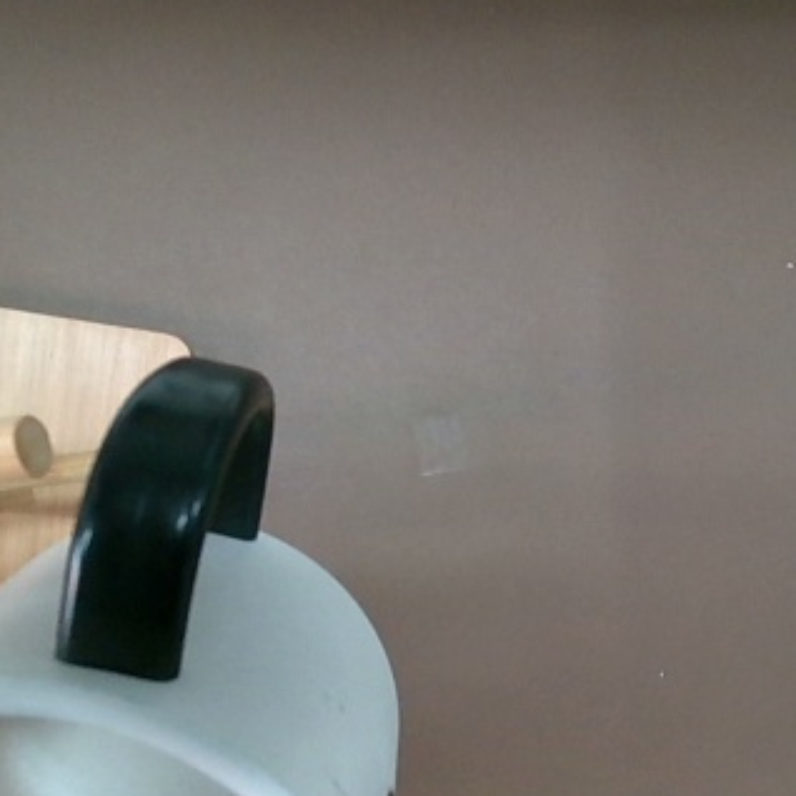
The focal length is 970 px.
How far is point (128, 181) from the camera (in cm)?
45.9
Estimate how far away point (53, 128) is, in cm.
45.2
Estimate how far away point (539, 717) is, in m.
0.51
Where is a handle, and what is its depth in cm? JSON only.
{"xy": [183, 456], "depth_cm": 12.8}
